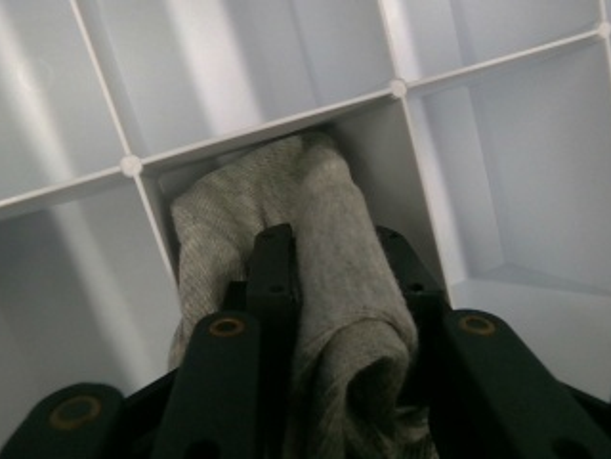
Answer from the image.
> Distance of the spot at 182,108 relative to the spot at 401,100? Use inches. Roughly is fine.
It's about 3 inches.
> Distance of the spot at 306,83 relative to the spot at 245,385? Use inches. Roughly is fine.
It's about 4 inches.
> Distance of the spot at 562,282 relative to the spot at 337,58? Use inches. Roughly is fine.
It's about 4 inches.
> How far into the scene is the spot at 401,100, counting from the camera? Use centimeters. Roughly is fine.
Maybe 9 centimeters.
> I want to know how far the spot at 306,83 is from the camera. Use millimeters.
The camera is 140 millimeters from the spot at 306,83.
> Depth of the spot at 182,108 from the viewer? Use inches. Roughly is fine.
Looks like 5 inches.
